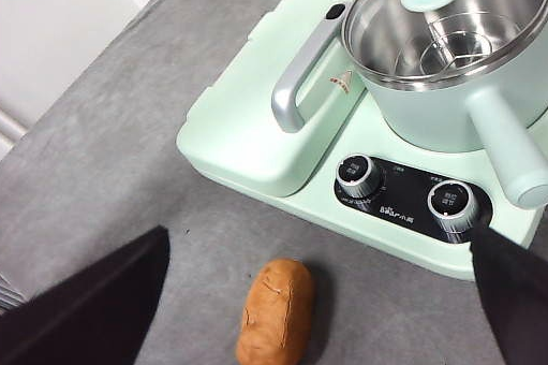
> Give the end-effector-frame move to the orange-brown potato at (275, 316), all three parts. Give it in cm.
Using the gripper's own axes, the move from the fingertips to the orange-brown potato at (275, 316) is 3.5 centimeters left, 20.4 centimeters down and 19.4 centimeters forward.
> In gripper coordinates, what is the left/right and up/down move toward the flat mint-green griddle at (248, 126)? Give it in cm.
The in-plane displacement from the gripper axis to the flat mint-green griddle at (248, 126) amounts to 6.9 centimeters left and 9.8 centimeters down.
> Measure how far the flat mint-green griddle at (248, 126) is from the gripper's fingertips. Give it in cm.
From the end effector fingertips to the flat mint-green griddle at (248, 126) it is 34.9 centimeters.
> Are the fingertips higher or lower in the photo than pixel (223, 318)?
In the photo, the fingertips appear higher than pixel (223, 318).
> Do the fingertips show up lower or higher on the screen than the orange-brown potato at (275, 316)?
The fingertips are higher in the image.
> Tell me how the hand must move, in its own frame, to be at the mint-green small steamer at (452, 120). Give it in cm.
Using the gripper's own axes, the move from the fingertips to the mint-green small steamer at (452, 120) is 9.7 centimeters right, 5.4 centimeters down and 22.7 centimeters forward.
